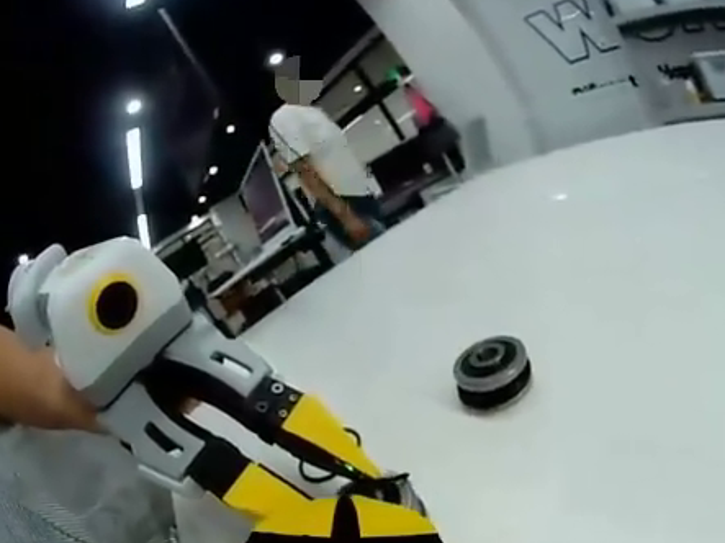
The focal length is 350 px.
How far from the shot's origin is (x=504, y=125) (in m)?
1.93

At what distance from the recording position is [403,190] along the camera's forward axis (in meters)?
2.18

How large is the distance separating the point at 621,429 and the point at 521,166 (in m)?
0.94

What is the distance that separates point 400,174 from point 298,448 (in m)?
3.02

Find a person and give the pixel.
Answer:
(316, 156)

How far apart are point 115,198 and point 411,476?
404.3 centimetres

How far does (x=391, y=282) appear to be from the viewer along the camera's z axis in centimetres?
45.2

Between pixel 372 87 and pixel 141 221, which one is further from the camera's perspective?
pixel 141 221

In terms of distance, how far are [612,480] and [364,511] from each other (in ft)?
0.30

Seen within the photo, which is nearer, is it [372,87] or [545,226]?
[545,226]

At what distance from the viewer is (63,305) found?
0.11 metres

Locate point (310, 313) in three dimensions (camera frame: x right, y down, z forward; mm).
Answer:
(-80, 63, 522)

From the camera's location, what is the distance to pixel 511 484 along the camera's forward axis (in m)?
0.11

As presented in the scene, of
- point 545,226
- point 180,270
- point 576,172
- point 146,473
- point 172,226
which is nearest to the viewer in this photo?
point 146,473

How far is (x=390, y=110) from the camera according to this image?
10.629ft

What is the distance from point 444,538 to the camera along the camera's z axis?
0.326 ft

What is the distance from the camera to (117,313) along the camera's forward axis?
0.422 ft

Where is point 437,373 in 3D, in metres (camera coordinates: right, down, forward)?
(0.049, 0.065, 0.212)
